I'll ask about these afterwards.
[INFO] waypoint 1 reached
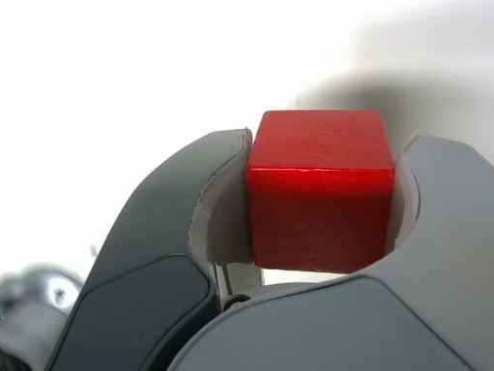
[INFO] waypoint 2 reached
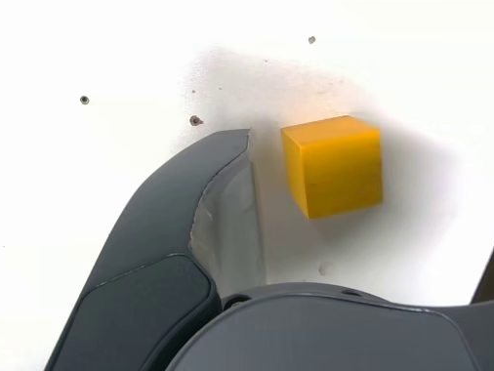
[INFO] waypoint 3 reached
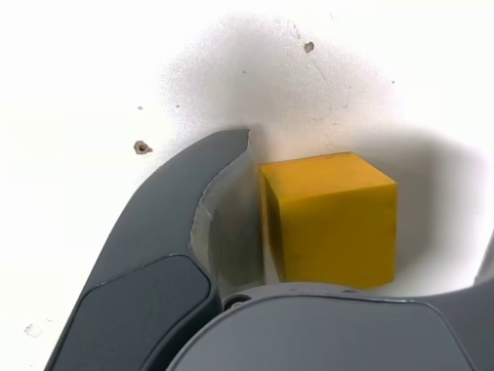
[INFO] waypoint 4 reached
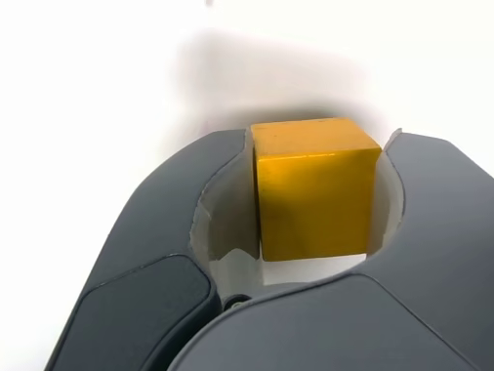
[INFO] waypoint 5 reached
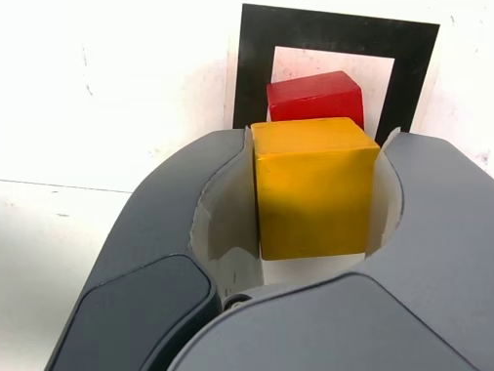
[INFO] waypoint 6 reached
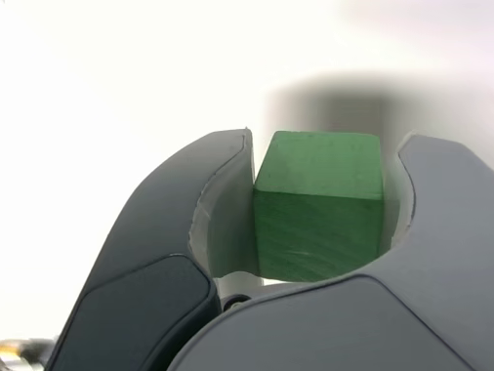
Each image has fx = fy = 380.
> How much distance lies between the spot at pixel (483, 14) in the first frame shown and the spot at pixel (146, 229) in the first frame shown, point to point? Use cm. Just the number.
21.7
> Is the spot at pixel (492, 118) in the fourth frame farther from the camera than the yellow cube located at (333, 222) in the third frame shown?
Yes.
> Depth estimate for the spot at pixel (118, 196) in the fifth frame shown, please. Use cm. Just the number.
23.0
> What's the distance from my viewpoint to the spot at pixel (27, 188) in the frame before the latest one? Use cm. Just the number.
22.9
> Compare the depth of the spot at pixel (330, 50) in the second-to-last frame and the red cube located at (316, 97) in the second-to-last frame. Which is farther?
spot at pixel (330, 50) in the second-to-last frame
